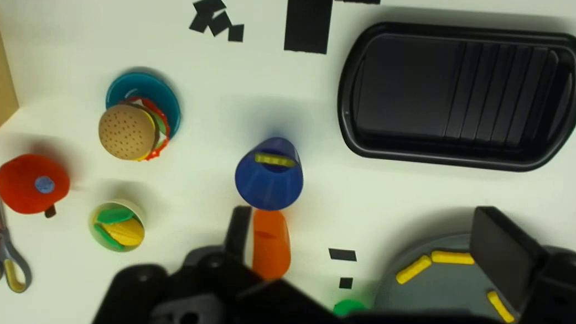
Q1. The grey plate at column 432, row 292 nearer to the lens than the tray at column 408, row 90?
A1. No

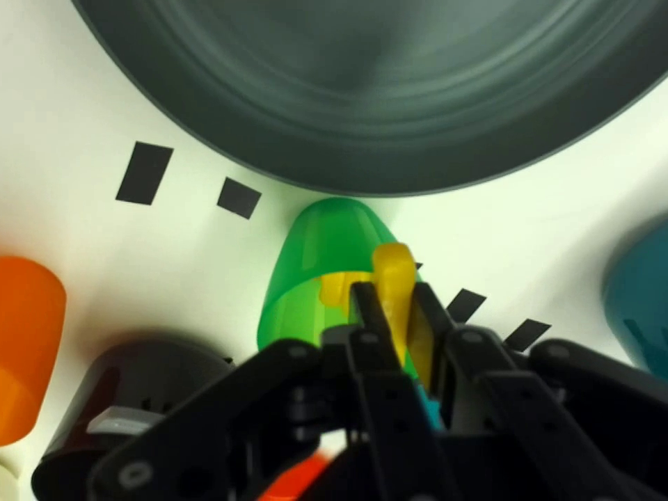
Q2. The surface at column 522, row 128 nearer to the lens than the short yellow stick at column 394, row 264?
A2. No

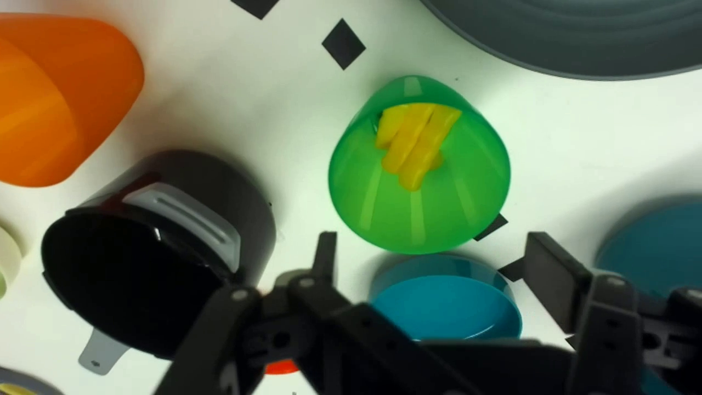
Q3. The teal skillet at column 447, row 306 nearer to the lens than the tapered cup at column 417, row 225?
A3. No

